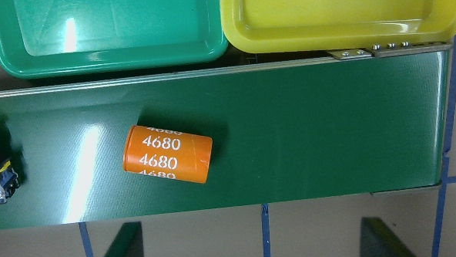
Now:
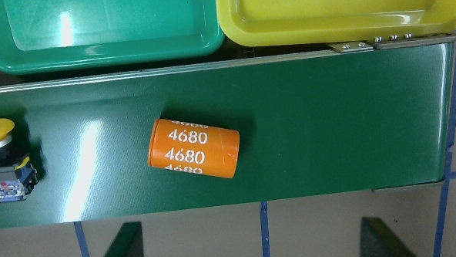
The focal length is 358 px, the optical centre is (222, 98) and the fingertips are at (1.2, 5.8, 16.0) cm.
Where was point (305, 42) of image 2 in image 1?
[306, 50]
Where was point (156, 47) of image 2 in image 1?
[161, 53]
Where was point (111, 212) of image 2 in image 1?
[103, 214]
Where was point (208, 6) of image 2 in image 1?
[212, 13]
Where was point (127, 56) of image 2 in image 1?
[130, 62]
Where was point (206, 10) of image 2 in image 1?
[210, 17]
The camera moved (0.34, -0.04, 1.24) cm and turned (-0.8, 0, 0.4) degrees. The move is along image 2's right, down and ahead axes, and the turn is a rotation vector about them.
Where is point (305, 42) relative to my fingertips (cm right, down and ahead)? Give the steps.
In image 1: (306, 50)
Lens distortion: small
Without the rotation = (306, 50) rotated by (0.8, 0, -0.4) degrees = (306, 44)
Parallax in y = 44 - 42 = 2 px, too small to triangulate
Depth ≈ 37.0 cm
Right of the camera = (x - centre x) · depth / focal length = (305 - 222) · 37.0 / 358 = 8.6 cm
Down from the camera = (y - centre y) · depth / focal length = (42 - 98) · 37.0 / 358 = -5.8 cm
Offset = (right, down, depth) - fingertips = (8.6, -5.8, 37.0) - (1.2, 5.8, 16.0) = (7.4, -11.6, 21.0) cm
Would closing now pinch that exact spot? no
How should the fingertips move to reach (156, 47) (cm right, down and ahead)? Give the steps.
In image 1: (161, 53)
Lens distortion: small
Without the rotation = (161, 53) rotated by (0.8, 0, -0.4) degrees = (161, 48)
Parallax in x = 161 - 156 = 5 px, too small to triangulate
Depth ≈ 38.1 cm
Right of the camera = (x - centre x) · depth / focal length = (156 - 222) · 38.1 / 358 = -7.0 cm
Down from the camera = (y - centre y) · depth / focal length = (47 - 98) · 38.1 / 358 = -5.4 cm
Offset = (right, down, depth) - fingertips = (-7.0, -5.4, 38.1) - (1.2, 5.8, 16.0) = (-8.2, -11.2, 22.1) cm
Would closing now pinch that exact spot? no
